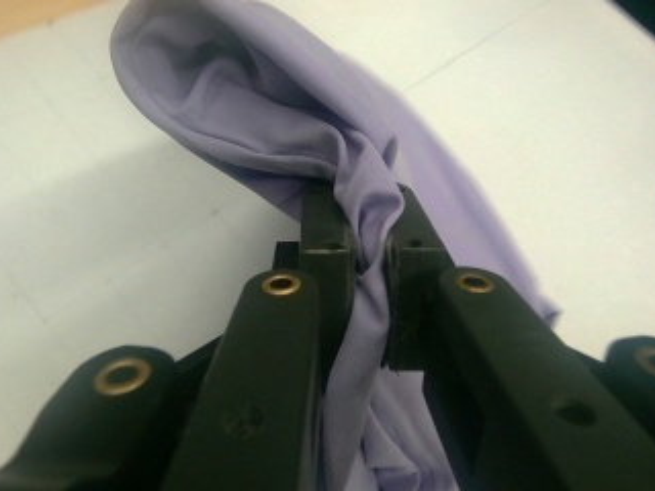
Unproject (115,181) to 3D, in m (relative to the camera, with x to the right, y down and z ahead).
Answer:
(-0.105, -0.032, 0.221)

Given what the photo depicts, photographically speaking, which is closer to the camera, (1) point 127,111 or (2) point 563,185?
(1) point 127,111

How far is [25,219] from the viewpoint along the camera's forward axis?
0.670 feet

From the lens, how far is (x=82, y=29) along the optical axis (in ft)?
0.834

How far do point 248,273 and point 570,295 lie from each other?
7.20 inches

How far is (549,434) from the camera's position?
1.92 inches

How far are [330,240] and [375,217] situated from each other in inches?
0.57

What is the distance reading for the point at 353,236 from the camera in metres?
0.094

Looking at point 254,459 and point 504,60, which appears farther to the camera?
point 504,60

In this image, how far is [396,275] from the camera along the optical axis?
0.285 ft

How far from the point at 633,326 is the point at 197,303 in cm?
24.5

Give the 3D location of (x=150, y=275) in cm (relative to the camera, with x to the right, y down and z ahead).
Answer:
(-8.2, 1.4, 20.7)

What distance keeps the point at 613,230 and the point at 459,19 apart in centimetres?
18.7

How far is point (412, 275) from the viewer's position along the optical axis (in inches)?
3.42

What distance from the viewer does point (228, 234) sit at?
0.732 ft

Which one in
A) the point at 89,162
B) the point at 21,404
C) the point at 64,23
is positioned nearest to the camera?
the point at 21,404

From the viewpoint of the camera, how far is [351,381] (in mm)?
82

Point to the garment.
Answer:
[306,123]
